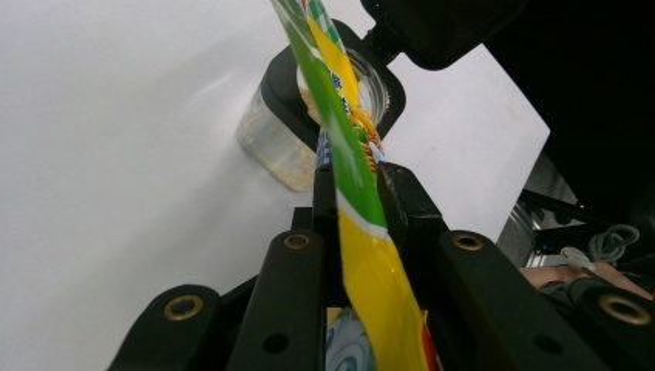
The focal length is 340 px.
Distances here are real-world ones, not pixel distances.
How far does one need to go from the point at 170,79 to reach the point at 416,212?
212 mm

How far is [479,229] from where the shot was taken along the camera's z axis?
0.325 metres

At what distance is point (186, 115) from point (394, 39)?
14.5cm

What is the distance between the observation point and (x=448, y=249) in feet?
0.233

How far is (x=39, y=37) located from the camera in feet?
0.657

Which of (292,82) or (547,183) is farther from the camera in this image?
(547,183)

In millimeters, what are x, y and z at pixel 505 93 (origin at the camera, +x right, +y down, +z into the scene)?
(216, -109, 399)

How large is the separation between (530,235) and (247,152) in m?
1.509

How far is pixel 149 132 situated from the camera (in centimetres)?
21.5

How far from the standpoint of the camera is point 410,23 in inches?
7.51

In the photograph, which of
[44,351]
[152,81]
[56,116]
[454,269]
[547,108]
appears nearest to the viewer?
[454,269]

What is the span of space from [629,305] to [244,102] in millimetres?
237

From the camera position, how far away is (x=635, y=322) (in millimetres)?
56

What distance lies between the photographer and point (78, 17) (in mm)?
212

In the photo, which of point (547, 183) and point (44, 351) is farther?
point (547, 183)

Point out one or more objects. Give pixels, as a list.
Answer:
- clear container (271, 147)

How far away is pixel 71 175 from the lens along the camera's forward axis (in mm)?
191

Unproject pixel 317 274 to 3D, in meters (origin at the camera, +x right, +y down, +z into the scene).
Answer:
(-0.002, 0.017, 0.065)
